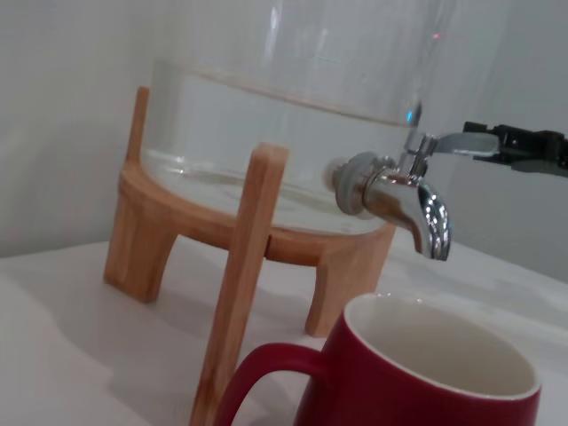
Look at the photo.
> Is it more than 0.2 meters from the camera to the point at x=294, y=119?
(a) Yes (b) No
(a)
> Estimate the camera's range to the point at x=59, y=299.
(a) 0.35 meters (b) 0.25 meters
(a)
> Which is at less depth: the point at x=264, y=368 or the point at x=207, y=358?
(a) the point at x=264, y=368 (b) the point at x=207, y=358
(a)
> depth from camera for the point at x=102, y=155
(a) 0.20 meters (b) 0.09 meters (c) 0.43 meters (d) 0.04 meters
(c)
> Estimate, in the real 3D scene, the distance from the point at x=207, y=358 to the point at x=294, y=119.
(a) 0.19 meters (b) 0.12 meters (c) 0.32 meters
(b)
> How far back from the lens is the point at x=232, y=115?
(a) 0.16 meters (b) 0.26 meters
(b)
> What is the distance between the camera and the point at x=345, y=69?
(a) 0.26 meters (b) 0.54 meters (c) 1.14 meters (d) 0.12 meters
(a)
